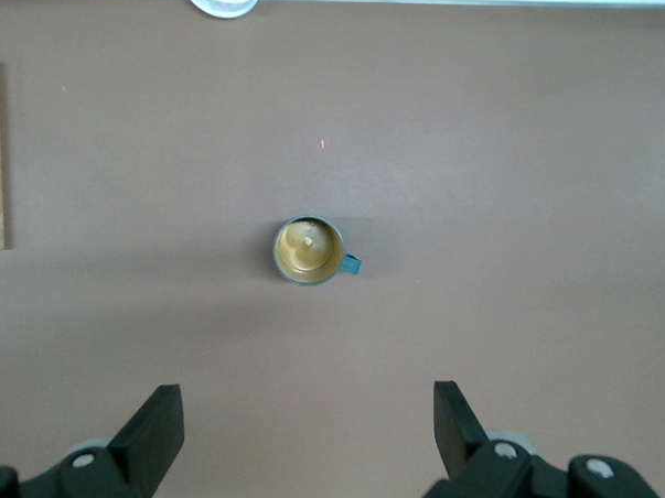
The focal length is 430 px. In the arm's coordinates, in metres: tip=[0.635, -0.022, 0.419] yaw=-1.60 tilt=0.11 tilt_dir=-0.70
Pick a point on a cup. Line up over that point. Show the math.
Cup: pixel (309, 250)
Going straight down, the gripper lands at: (306, 269)
Gap right in the picture ≈ 0.004 m
Gap up in the picture ≈ 0.026 m
Picture right, in the arm's axes = (cos(yaw), sin(yaw)) = (cos(-1.60), sin(-1.60)) = (-0.029, -1.000)
Picture up, in the arm's axes = (-sin(yaw), cos(yaw)) = (1.000, -0.029)
Move = gap right × picture right + gap up × picture up = 0.004 × (-0.029, -1.000) + 0.026 × (1.000, -0.029) = (0.026, -0.005) m
New position = tip + move = (0.635, -0.022) + (0.026, -0.005) = (0.661, -0.027) m
Distance to move = √(0.026² + (-0.005)²) = 0.026 m
Lined up already (within 0.02 m)? 0.026 ≥ 0.02, so no
